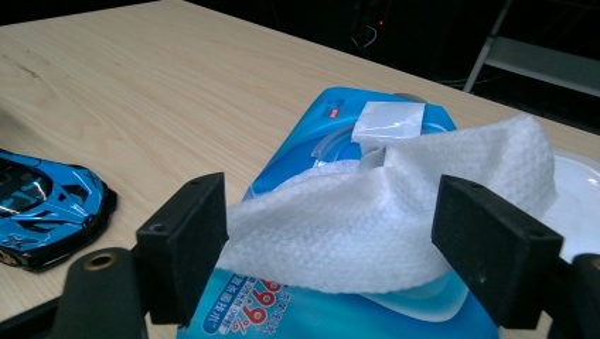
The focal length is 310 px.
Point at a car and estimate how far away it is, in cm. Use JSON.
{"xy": [57, 199], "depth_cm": 19.3}
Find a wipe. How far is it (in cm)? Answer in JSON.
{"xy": [330, 236], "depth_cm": 12.1}
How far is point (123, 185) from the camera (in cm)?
23.4
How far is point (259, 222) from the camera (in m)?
0.115
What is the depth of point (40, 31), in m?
0.453
